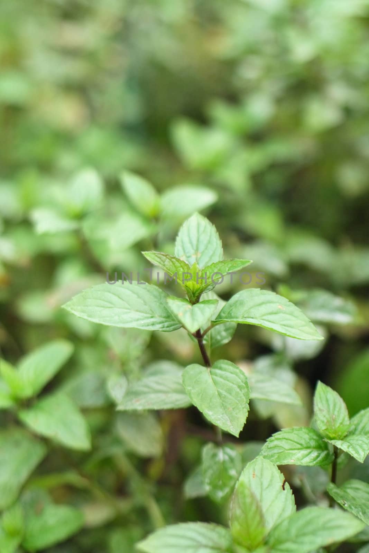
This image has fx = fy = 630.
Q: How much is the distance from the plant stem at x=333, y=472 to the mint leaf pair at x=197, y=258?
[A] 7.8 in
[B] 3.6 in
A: [B]
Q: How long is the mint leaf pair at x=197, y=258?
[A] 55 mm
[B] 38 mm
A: [B]
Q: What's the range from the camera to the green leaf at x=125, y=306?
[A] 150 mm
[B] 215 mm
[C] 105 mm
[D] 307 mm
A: [B]
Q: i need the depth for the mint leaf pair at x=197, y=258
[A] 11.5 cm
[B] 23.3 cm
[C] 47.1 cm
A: [B]
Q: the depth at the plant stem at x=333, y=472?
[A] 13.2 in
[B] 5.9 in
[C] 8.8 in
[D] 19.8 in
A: [C]
